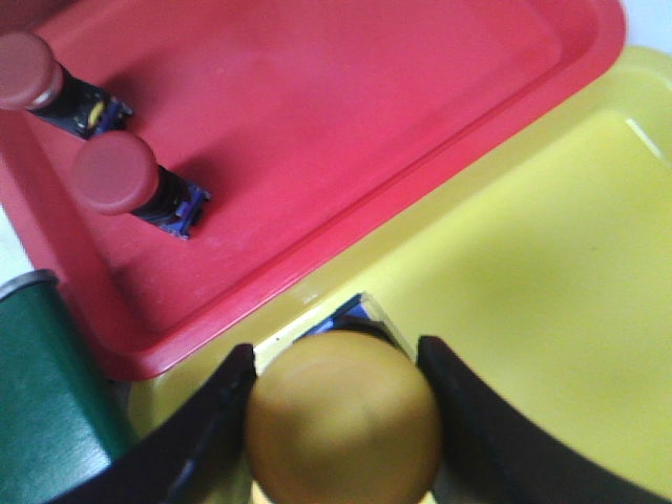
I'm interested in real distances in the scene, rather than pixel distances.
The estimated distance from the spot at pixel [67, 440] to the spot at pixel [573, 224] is 26.2 cm.
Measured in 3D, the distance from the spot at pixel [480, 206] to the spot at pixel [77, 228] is 22.9 cm.
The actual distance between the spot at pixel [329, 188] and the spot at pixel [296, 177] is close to 2.0 cm.
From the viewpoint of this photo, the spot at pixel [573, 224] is 27.6 cm away.
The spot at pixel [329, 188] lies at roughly 29.5 cm from the camera.
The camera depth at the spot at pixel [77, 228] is 30.0 cm.
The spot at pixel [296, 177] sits 29.9 cm from the camera.
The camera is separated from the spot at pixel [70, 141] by 32.0 cm.
